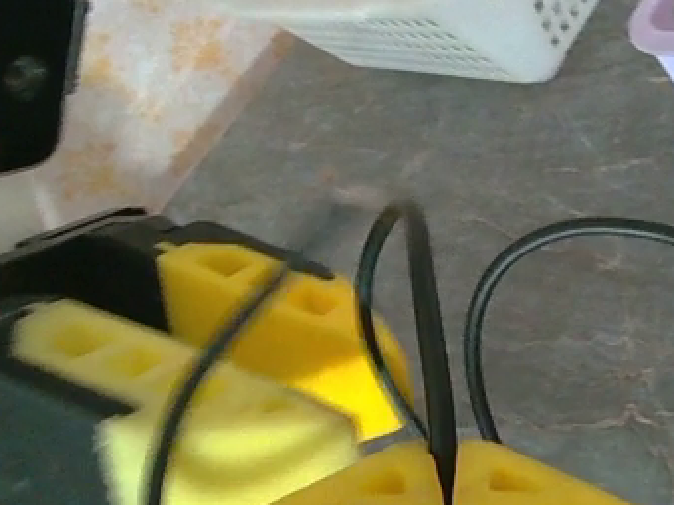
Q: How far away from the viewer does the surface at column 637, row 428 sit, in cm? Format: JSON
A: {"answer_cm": 27.3}
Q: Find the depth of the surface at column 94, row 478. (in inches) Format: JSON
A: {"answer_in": 5.0}
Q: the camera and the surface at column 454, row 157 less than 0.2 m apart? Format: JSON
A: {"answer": false}
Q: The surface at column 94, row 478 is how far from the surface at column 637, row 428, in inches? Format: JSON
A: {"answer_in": 8.2}
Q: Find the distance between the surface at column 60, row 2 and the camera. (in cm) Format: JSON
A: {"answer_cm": 16.2}
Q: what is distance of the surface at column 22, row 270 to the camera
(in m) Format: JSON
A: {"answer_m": 0.170}
